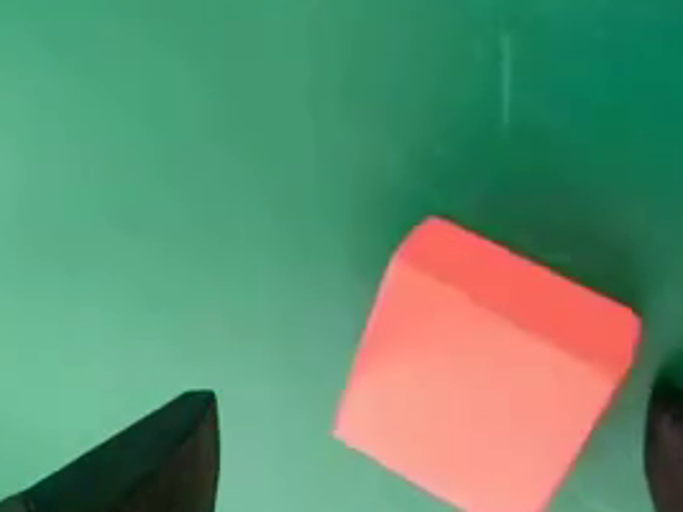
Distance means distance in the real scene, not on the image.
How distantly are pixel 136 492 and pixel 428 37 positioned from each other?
0.179 feet

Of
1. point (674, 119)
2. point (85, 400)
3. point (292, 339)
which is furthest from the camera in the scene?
point (85, 400)

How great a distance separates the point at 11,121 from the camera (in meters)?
0.122

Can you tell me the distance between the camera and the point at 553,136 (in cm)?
8.8

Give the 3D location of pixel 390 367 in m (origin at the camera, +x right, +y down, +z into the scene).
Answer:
(0.006, 0.013, 0.098)

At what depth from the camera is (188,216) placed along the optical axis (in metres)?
0.114

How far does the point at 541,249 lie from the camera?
95 mm

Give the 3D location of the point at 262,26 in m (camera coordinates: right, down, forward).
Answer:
(-0.009, -0.026, 0.096)

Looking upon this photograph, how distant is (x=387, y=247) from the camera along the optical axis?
102 mm

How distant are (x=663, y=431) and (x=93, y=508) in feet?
0.213

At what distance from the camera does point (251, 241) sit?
11.1 centimetres

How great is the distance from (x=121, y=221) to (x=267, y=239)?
0.081 ft

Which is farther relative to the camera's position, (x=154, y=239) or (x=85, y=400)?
(x=85, y=400)

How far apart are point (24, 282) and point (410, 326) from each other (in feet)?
0.242

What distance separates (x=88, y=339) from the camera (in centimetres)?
13.6

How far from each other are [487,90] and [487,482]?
1.79 inches

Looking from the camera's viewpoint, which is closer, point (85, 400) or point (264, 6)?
point (264, 6)

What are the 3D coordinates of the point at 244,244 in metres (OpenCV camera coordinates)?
(-0.013, -0.001, 0.111)

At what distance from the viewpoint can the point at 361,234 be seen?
0.337 feet

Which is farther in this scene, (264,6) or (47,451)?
(47,451)

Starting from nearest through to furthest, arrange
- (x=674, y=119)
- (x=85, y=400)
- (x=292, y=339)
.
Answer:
1. (x=674, y=119)
2. (x=292, y=339)
3. (x=85, y=400)

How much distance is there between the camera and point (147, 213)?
0.384 feet
